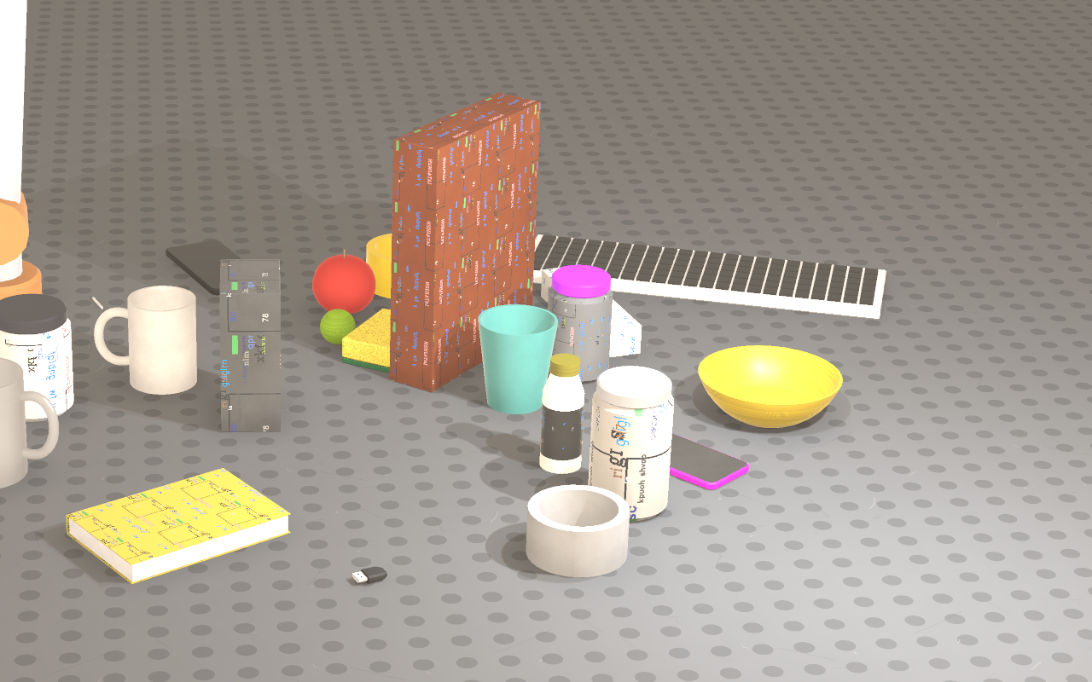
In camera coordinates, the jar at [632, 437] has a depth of 2.40 m.
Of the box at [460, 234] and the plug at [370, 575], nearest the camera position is the plug.
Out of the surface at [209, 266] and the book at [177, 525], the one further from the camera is the surface at [209, 266].
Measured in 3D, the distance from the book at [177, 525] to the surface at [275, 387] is 0.26 m.
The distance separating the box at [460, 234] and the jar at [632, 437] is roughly 0.38 m.
